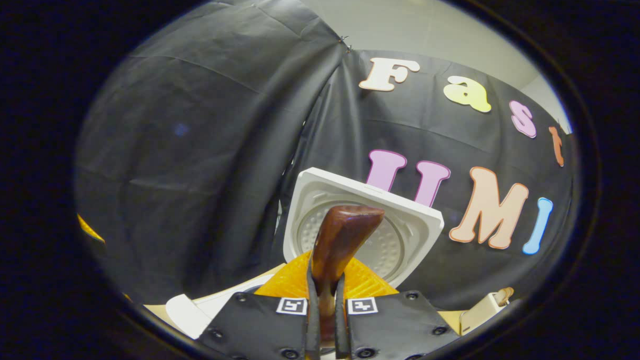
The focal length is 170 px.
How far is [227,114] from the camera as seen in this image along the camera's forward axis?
527 millimetres

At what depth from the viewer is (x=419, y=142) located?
1.772 feet

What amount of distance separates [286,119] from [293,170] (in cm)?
21.3

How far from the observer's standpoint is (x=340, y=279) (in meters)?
0.089

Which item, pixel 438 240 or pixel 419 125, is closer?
pixel 438 240

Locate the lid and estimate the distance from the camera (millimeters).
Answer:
(410, 226), 191 millimeters

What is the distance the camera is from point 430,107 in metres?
0.529

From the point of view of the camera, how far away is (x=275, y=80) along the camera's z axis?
0.546m

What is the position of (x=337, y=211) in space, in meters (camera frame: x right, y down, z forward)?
(0.009, 0.019, 0.086)

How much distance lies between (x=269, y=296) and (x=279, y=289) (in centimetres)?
1.4

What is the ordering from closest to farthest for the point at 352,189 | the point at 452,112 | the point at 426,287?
the point at 352,189 < the point at 426,287 < the point at 452,112

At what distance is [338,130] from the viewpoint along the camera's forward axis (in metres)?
0.594

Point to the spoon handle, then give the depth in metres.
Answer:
(345, 233), 0.081 metres

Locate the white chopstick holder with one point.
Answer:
(479, 314)

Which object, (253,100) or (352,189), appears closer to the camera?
(352,189)

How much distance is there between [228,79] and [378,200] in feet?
2.319

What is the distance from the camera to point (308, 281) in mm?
87

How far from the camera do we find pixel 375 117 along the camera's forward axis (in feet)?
1.949

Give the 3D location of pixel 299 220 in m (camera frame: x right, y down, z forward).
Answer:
(-0.035, 0.075, 0.269)

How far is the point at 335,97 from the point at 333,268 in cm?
70.4
